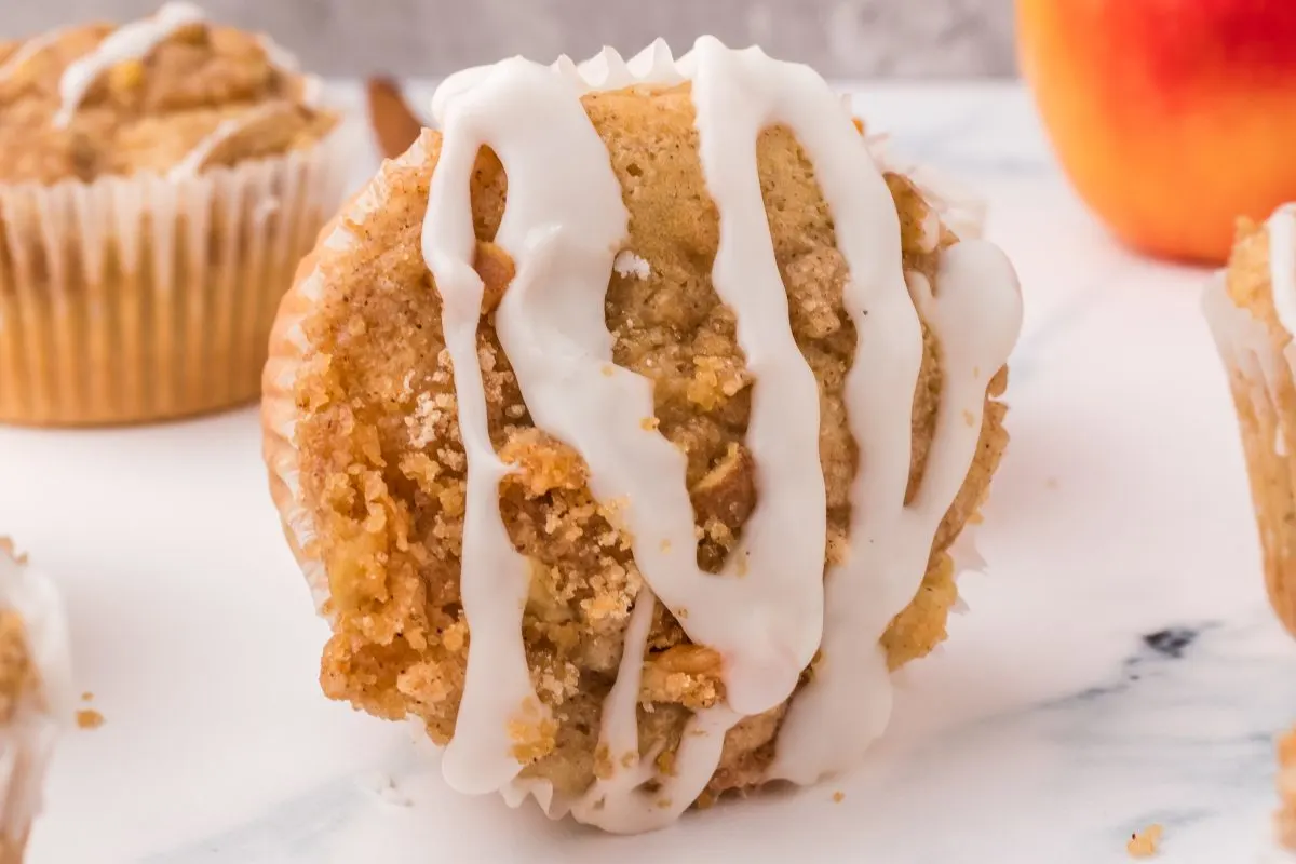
Q1. how wide would u say the muffin at (639, 433) is
Reply in plain English.
A1. From the image, the width of the muffin at (639, 433) is estimated at 7.0 cm.

Q2. What's your best estimate of how long the white icing drizzle at (643, 466) is? Reply in plain English.
A2. Along its longest axis, the white icing drizzle at (643, 466) measures 6.7 cm.

Q3. Please compute the straight-line distance between the paper liner at (292, 363) and the white icing drizzle at (643, 466). Reply in plain English.
A3. A string stretched from the paper liner at (292, 363) to the white icing drizzle at (643, 466) would measure 3.5 cm.

Q4. What's the grasp width for the white icing drizzle at (643, 466)? Reply in plain English.
A4. The white icing drizzle at (643, 466) measures 4.7 cm across.

